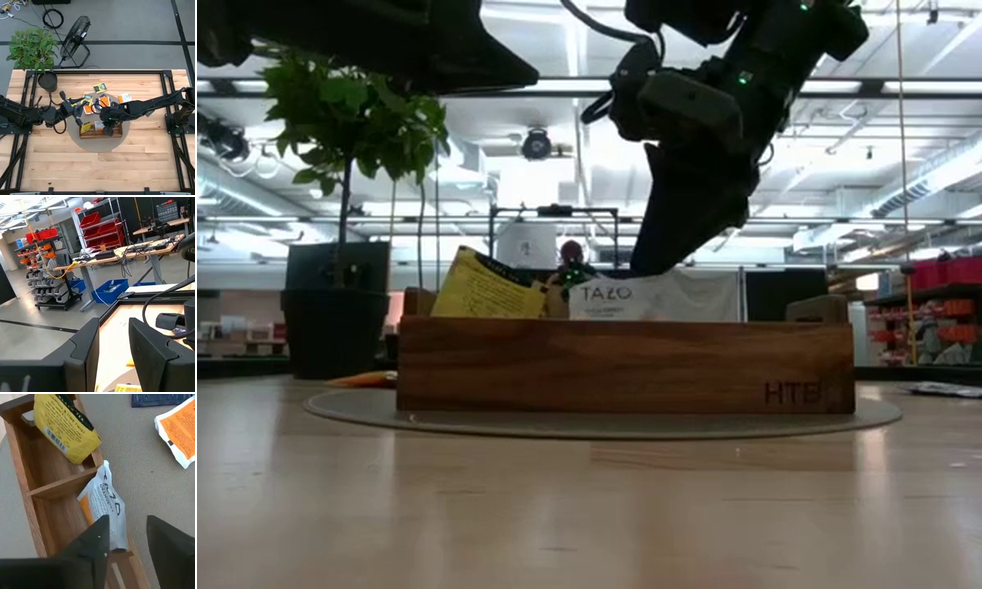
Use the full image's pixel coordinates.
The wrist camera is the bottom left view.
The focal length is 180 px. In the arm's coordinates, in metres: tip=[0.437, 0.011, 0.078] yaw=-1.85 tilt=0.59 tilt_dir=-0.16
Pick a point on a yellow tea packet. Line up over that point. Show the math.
Yellow tea packet: at (65, 427)
Where the gripper would land: (128, 526)
Error right in the picture ≈ -0.053 m
Error up in the picture ≈ 0.079 m
Picture right, in the arm's axes = (cos(yaw), sin(yaw)) = (cos(-1.85), sin(-1.85)) = (-0.276, -0.961)
Picture up, in the arm's axes = (-sin(yaw), cos(yaw)) = (0.961, -0.276)
Move = error right × picture right + error up × picture up = -0.053 × (-0.276, -0.961) + 0.079 × (0.961, -0.276) = (0.091, 0.029) m
Target = tip + move = (0.437, 0.011) + (0.091, 0.029) = (0.528, 0.040) m
Length of the move = √(0.091² + 0.029²) = 0.096 m
Already lined up (within 0.02 m)? 0.096 ≥ 0.02, so no
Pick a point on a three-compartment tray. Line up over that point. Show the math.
Three-compartment tray: at (36, 483)
Where the gripper would land: (128, 526)
Error right in the picture ≈ -0.094 m
Error up in the picture ≈ 0.042 m
Picture right, in the arm's axes = (cos(yaw), sin(yaw)) = (cos(-1.85), sin(-1.85)) = (-0.276, -0.961)
Picture up, in the arm's axes = (-sin(yaw), cos(yaw)) = (0.961, -0.276)
Move = error right × picture right + error up × picture up = -0.094 × (-0.276, -0.961) + 0.042 × (0.961, -0.276) = (0.066, 0.079) m
Target = tip + move = (0.437, 0.011) + (0.066, 0.079) = (0.503, 0.090) m
Length of the move = √(0.066² + 0.079²) = 0.103 m
Already lined up (within 0.02 m)? 0.103 ≥ 0.02, so no
